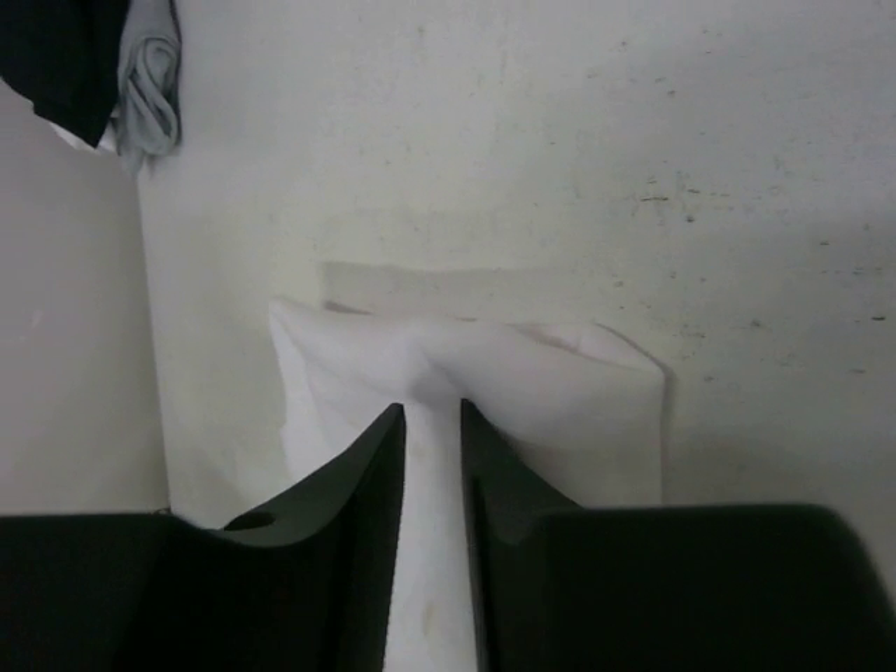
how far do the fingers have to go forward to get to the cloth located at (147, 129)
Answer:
316mm
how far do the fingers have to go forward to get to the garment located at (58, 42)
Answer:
328mm
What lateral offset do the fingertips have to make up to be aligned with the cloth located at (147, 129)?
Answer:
Left: 227mm
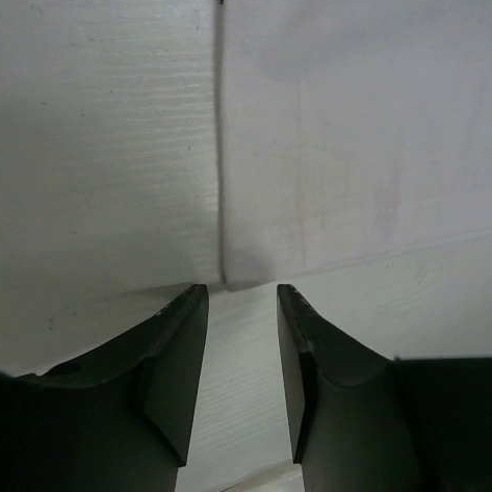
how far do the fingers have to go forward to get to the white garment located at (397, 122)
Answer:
60mm
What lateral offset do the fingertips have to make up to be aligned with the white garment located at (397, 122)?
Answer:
Right: 63mm
